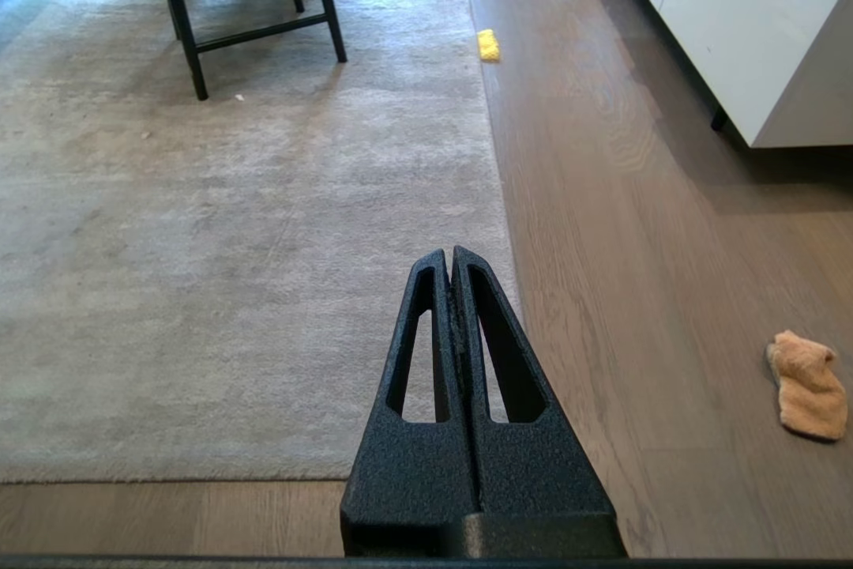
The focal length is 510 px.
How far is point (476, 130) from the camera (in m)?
1.22
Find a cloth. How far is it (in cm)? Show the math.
Location: (808, 385)
Endpoints: (797, 335), (820, 438)
Span in the image = √((820 - 797)² + (438 - 335)²) = 106 px
True span ≈ 15.5 cm
Distance = focal length · true span / span in the image = 510 · 15.5 / 106 = 74.6 cm
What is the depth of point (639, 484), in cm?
71.5
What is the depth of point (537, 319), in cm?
88.8
